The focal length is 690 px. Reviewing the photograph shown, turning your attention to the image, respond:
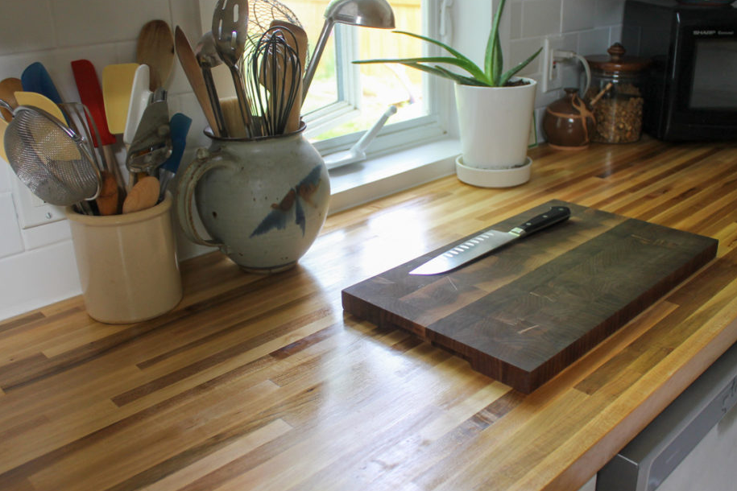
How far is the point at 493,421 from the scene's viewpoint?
681 mm

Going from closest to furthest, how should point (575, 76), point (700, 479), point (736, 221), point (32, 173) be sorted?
1. point (32, 173)
2. point (700, 479)
3. point (736, 221)
4. point (575, 76)

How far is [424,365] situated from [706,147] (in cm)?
114

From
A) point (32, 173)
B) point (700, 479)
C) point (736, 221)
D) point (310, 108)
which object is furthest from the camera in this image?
point (310, 108)

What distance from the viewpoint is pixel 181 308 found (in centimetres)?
93

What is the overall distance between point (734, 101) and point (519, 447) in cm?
119

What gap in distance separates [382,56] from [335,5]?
0.52 meters

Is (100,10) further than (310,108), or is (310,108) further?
(310,108)

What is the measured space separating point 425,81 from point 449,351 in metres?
0.93

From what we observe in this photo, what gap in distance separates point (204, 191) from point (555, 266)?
0.49 m

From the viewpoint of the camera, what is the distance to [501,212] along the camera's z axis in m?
1.22

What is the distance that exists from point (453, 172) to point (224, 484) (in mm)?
973

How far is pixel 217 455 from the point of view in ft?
2.12

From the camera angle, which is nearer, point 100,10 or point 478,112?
point 100,10

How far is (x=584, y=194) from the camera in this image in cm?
130

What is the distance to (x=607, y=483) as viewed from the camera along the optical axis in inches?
28.3

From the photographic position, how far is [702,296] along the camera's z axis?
903 millimetres

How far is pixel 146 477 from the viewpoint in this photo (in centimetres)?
62

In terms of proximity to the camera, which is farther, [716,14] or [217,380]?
[716,14]

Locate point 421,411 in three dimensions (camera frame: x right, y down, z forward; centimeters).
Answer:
(5, 17, 70)

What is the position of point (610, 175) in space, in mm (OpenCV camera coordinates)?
(494, -144, 1415)

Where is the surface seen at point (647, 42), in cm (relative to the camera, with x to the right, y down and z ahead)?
(65, -48, 162)

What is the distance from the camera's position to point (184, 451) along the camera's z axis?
2.14ft
